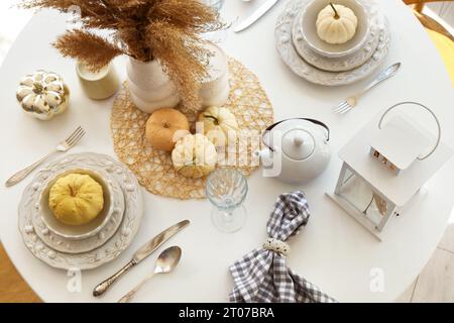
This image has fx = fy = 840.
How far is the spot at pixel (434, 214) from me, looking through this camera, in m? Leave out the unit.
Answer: 1.721
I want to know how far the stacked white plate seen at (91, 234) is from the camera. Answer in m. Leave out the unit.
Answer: 1.674
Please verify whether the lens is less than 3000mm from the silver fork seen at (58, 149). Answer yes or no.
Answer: Yes.
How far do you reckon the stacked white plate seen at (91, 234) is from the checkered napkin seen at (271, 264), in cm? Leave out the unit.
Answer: 36.5
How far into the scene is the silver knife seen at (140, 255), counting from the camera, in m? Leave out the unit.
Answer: 1.694
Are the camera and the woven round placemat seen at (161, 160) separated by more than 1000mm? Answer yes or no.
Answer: Yes.
